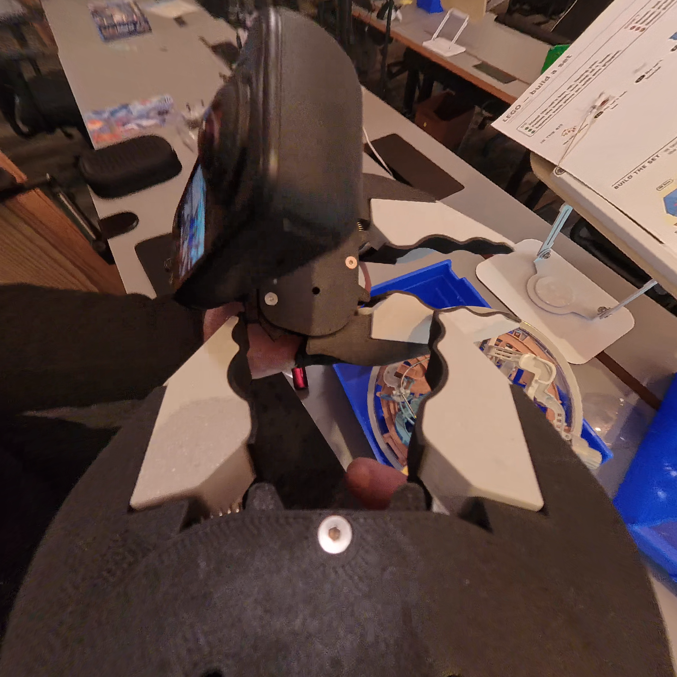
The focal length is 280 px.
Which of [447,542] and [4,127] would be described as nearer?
[447,542]

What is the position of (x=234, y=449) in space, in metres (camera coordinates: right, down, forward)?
(-0.025, 0.026, 0.068)

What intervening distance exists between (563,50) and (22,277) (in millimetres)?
2446

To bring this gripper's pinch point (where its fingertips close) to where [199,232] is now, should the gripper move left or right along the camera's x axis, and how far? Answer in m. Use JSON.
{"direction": "left", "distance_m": 0.040}

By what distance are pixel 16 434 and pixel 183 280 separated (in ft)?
0.995

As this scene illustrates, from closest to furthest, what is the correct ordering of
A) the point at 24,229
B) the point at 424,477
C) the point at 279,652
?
the point at 279,652, the point at 424,477, the point at 24,229

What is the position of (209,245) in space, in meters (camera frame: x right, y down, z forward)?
(-0.032, -0.023, 0.071)

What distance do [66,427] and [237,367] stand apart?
0.337 metres

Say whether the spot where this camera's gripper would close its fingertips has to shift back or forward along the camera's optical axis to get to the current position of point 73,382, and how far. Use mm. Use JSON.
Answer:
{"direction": "forward", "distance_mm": 58}

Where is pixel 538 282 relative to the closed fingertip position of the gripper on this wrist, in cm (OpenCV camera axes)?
(34.4, -8.1, 33.6)

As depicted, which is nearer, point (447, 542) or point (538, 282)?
point (447, 542)

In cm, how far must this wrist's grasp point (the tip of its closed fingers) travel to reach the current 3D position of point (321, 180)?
10.1

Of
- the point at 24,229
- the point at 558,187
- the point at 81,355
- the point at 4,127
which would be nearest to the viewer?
the point at 81,355

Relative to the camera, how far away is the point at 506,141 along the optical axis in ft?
7.856

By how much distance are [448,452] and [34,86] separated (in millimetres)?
2783

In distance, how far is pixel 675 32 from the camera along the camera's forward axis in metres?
0.315

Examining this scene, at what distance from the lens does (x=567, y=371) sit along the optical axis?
0.287 meters

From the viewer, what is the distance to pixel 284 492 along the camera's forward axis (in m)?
0.329

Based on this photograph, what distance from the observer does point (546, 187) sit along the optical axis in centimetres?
185.3

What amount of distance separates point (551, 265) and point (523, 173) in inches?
77.24

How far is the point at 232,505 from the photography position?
0.227 feet

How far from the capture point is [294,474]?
0.339 m

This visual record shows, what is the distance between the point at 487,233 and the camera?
0.536ft

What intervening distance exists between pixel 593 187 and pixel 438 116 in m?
2.546

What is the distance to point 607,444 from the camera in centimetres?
38.0

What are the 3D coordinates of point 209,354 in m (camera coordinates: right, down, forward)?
(-0.045, 0.006, 0.098)

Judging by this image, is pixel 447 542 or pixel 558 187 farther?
pixel 558 187
